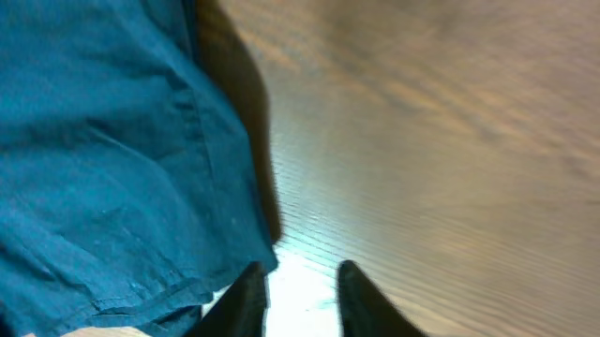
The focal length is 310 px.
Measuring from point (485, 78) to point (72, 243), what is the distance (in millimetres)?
381

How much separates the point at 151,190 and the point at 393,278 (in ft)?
0.765

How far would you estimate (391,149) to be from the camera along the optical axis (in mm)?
264

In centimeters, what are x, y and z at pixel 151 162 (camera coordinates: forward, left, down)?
(24.2, 12.1, -0.5)

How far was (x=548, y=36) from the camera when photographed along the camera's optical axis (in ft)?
0.793

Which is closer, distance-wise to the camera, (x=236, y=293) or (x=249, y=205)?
(x=236, y=293)

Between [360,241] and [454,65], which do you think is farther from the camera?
[360,241]

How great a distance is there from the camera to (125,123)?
0.241 m

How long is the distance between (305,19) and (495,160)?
203mm

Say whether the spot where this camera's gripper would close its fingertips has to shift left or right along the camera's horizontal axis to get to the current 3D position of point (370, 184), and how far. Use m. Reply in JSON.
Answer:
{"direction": "right", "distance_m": 0.062}

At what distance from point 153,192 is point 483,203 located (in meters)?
0.288

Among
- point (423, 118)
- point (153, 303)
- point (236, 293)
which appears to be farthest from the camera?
point (153, 303)

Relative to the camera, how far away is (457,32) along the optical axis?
9.51 inches

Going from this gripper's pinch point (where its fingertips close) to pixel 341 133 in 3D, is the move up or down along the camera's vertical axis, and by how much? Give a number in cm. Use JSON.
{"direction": "up", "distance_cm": 6.4}

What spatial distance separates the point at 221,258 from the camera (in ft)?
0.853

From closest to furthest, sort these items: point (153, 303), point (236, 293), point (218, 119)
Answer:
1. point (236, 293)
2. point (218, 119)
3. point (153, 303)

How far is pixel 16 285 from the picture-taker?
0.271 metres

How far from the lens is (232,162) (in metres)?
0.242

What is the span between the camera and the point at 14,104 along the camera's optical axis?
23.9 centimetres

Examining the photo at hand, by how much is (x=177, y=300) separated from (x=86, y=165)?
0.141 metres

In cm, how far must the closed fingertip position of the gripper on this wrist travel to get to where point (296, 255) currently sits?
19.8

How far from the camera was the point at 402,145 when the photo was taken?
26.3 cm

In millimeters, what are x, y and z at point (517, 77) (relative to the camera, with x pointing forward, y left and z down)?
(249, -178, -76)

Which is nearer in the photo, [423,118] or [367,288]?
[367,288]

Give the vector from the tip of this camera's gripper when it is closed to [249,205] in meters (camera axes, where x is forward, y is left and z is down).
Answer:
(0.154, 0.042, -0.004)

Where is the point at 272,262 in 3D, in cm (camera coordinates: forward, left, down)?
(26.5, 2.6, 8.2)

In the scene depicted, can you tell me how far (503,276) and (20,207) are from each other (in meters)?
0.440
